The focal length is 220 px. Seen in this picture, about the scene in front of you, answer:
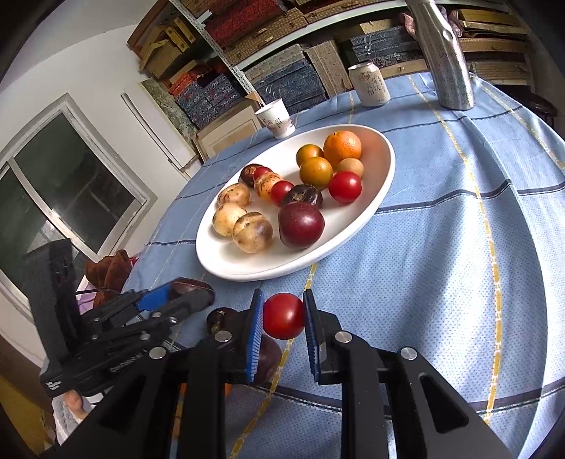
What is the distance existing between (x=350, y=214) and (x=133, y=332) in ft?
0.661

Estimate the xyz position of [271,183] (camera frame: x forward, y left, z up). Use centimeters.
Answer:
(25.6, 1.5, 6.9)

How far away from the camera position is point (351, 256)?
17.5 cm

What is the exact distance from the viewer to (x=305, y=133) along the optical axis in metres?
0.311

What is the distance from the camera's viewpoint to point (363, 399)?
46mm

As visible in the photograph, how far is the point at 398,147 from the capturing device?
229 millimetres

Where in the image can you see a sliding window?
[64,187]

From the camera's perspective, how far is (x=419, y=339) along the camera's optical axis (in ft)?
0.338

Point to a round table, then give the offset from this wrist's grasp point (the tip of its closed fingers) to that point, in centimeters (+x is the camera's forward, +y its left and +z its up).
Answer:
[459, 230], offset (-0.5, -13.1, 4.5)

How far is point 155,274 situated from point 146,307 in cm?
22.1

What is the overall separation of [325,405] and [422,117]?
373mm

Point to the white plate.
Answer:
(381, 177)

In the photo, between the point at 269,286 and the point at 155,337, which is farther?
the point at 269,286

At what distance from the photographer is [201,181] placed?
0.591 meters

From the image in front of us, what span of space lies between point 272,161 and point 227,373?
0.319 metres

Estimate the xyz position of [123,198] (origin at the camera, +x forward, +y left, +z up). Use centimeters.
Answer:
(118.6, 111.0, 29.6)

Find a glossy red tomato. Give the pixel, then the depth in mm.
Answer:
[283, 316], 110 mm

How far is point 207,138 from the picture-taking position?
140.2cm

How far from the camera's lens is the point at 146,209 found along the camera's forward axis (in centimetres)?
126.0

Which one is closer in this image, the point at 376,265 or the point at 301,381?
the point at 301,381

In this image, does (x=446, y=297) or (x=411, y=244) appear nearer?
(x=446, y=297)
